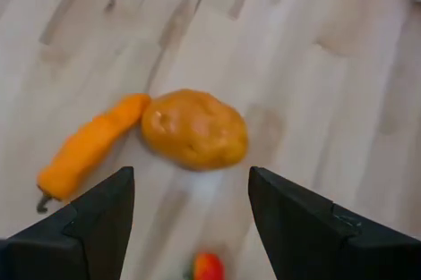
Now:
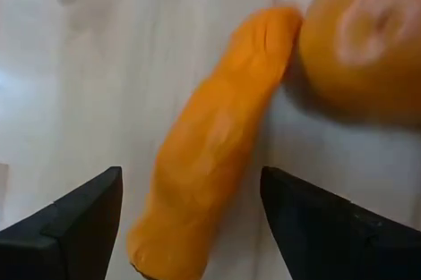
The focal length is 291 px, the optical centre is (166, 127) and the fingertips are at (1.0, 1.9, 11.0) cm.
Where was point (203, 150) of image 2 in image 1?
[89, 145]
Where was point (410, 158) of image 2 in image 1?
[171, 176]
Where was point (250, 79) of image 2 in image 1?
[118, 122]
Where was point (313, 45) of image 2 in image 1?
[146, 117]
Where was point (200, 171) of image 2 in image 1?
[86, 152]
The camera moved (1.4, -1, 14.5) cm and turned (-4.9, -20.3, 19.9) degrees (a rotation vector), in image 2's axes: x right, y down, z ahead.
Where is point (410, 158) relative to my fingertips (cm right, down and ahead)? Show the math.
Match in image 1: (171, 176)
Lens distortion: small
Without the rotation = (171, 176) rotated by (4.9, 20.3, -19.9) degrees = (290, 130)
Shift in x = 290 - 410 = -120 px
Pixels from centre = 290 - 166 = 124 px
Depth = (focal length × move right - pixels from centre × move ahead) / shift = (291 × 1.4 - 124 × 14.5) / (-120) = (407.4 - 1798) / (-120) = -1390.6 / (-120) = 11.6 cm
Right of the camera ≈ 9.9 cm
Down from the camera ≈ 1.2 cm
Offset = (right, down, depth) - fingertips = (9.9, 1.2, 11.6) - (1.0, 1.9, 11.0) = (8.9, -0.7, 0.6) cm
Is that point where the fingertips would close? no
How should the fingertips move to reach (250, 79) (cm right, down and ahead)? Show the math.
Match in image 1: (118, 122)
Lens distortion: small
Without the rotation = (118, 122) rotated by (4.9, 20.3, -19.9) degrees = (217, 96)
Shift in x = 217 - 250 = -33 px
Pixels from centre = 217 - 166 = 51 px
Depth = (focal length × move right - pixels from centre × move ahead) / shift = (291 × 1.4 - 51 × 14.5) / (-33) = (407.4 - 739.5) / (-33) = -332.1 / (-33) = 10.1 cm
Right of the camera = (x - centre x) × depth / focal length = (250 - 166) × 10.1 / 291 = 2.9 cm
Down from the camera = (y - centre y) × depth / focal length = (79 - 127) × 10.1 / 291 = -1.7 cm
Offset = (right, down, depth) - fingertips = (2.9, -1.7, 10.1) - (1.0, 1.9, 11.0) = (1.9, -3.6, -0.9) cm
Is that point where the fingertips would close? no
